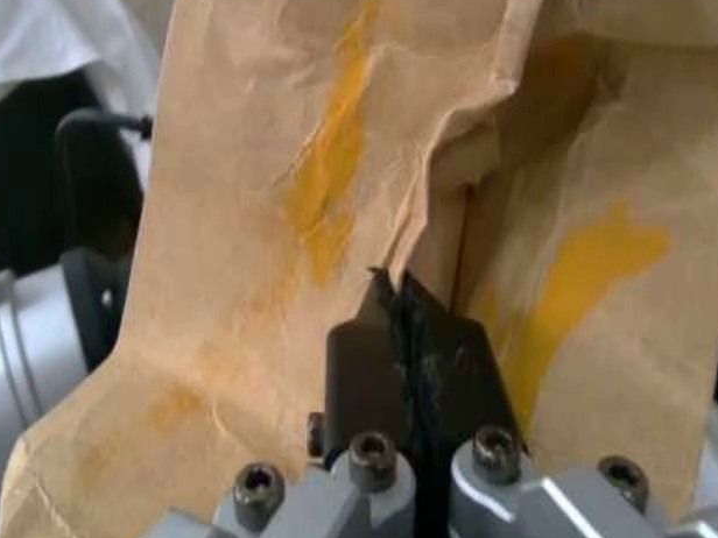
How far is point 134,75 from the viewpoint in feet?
2.60

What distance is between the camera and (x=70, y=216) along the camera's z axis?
2.700 ft

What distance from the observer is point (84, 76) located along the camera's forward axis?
757 millimetres

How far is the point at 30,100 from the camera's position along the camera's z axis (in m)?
0.73

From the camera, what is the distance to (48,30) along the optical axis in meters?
0.71

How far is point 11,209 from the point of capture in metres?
0.78

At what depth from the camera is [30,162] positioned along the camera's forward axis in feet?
2.54
